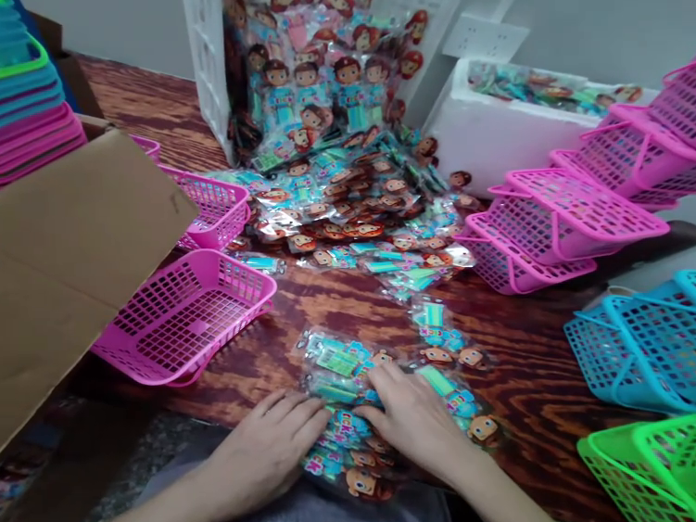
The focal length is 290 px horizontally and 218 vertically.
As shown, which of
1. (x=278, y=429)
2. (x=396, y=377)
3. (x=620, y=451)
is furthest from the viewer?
(x=620, y=451)

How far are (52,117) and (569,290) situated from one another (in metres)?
0.84

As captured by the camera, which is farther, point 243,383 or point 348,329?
point 348,329

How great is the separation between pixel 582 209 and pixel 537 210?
0.05m

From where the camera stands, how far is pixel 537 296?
615mm

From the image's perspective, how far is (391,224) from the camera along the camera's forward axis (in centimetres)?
64.6

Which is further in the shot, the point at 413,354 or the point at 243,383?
the point at 413,354

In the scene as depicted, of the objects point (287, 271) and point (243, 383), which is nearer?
point (243, 383)

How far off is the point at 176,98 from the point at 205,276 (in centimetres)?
87.5

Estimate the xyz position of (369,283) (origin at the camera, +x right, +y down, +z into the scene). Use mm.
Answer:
(35, 56, 525)

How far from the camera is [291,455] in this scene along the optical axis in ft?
0.78

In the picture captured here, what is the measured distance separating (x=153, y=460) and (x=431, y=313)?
95.2 cm

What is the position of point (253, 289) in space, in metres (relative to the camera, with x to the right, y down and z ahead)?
(-0.138, 0.056, 0.400)

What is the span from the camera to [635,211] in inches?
19.51

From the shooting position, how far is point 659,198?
1.808 ft

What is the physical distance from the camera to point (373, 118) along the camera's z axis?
2.011 feet

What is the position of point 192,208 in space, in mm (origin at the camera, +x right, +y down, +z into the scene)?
(-184, -81, 327)

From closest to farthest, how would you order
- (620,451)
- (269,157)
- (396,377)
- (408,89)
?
1. (396,377)
2. (620,451)
3. (269,157)
4. (408,89)

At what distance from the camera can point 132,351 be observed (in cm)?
32.2

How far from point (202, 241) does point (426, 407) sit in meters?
0.39

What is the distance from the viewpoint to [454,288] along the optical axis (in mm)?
574

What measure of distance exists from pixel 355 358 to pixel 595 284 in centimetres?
58.9

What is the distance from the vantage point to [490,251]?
56.0 cm
